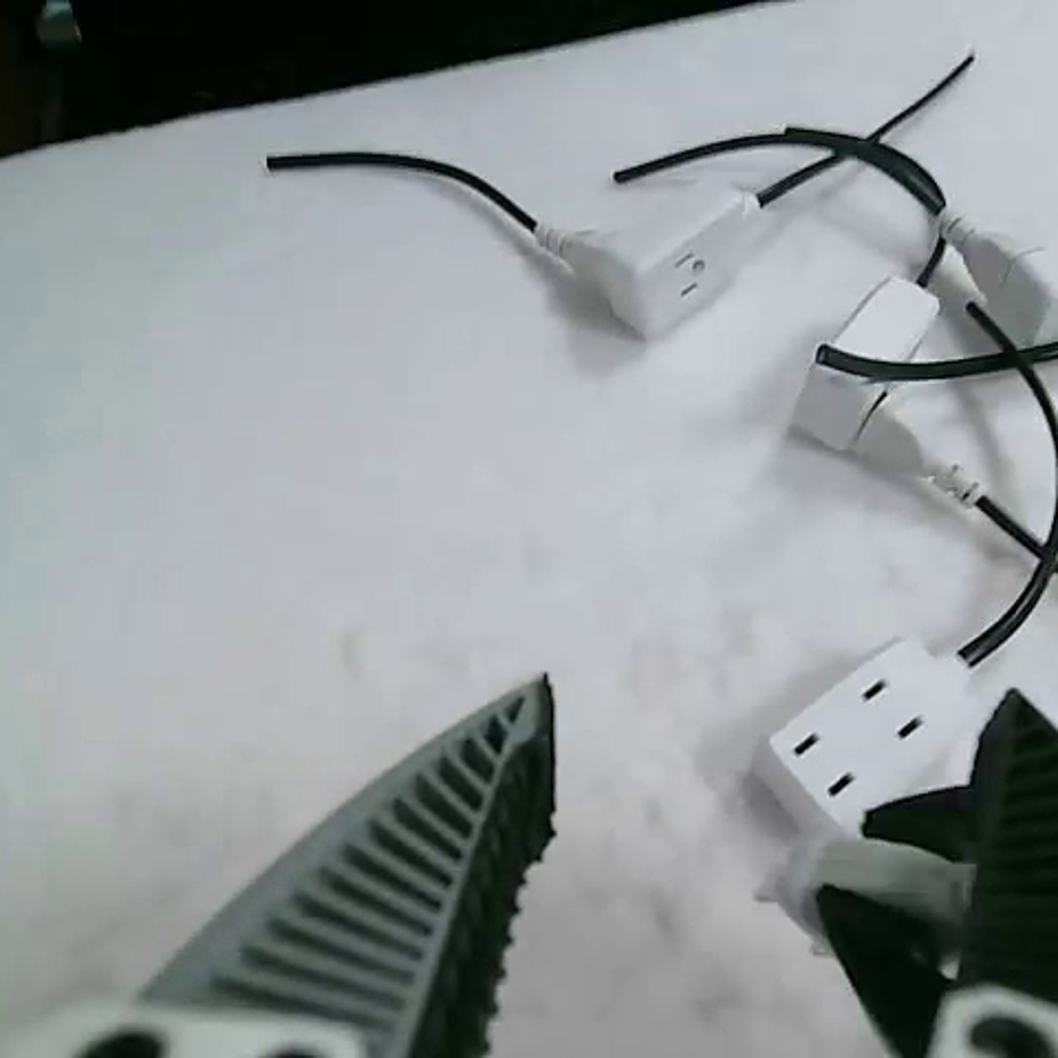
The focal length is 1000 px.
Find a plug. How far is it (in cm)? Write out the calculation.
Pixel: (662, 265)
Edge pixels: (645, 215), (673, 324)
Span in the image = sqrt((673 - 645)^2 + (324 - 215)^2) = 113 px
Physical span: about 3.1 cm
Distance = focal length * physical span / span in the image = 1000 * 3.1 / 113 = 27.4 cm
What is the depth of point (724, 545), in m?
0.257
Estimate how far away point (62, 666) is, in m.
0.255
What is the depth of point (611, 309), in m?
0.294
